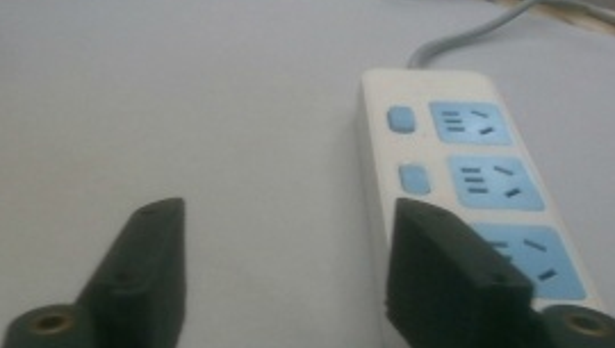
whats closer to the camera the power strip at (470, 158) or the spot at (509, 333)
spot at (509, 333)
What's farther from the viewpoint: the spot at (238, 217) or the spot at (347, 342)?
spot at (238, 217)
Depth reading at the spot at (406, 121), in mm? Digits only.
249
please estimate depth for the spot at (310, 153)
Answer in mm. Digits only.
274
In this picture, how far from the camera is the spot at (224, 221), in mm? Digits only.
232
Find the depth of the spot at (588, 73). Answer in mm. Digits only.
353
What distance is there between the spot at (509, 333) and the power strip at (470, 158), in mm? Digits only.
166
